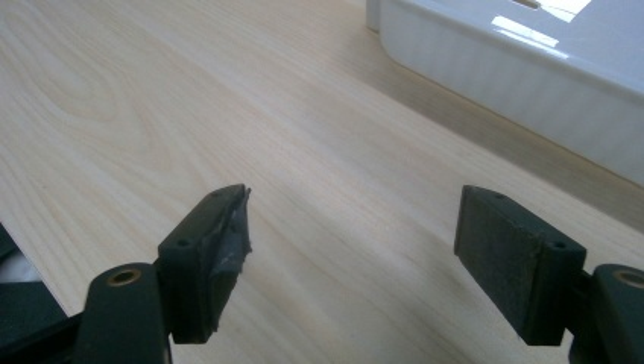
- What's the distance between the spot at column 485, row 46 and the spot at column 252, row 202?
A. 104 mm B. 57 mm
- A
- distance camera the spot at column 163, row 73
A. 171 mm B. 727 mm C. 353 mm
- A
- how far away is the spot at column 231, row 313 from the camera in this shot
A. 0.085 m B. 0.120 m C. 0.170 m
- B
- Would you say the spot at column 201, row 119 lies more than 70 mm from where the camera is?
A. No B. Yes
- B
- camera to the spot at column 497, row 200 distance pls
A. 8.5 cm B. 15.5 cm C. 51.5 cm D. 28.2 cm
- A
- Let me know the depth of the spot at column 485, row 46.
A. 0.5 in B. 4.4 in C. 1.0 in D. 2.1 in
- B
